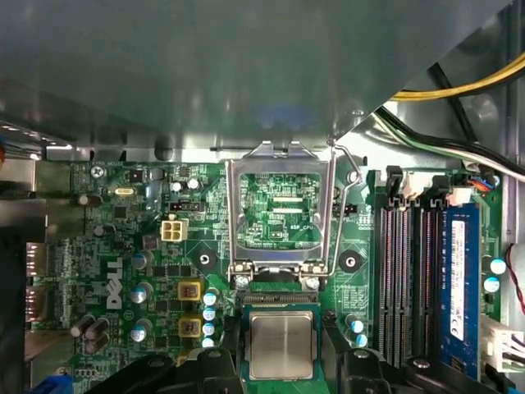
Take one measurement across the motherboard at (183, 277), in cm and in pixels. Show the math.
Real size ≈ 20.3 cm
Opposite edges: (31, 277), (433, 278)
Apparent size = √((433 - 31)² + (278 - 277)²) = 402 px
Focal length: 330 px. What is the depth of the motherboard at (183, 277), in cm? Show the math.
Distance = focal length × real size / apparent size = 330 × 20.3 / 402 = 16.7 cm
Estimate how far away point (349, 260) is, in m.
0.168
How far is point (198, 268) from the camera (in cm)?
16.7
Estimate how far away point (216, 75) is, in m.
0.075
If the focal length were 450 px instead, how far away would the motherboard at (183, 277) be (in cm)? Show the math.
Distance = focal length × real size / apparent size = 450 × 20.3 / 402 = 22.7 cm
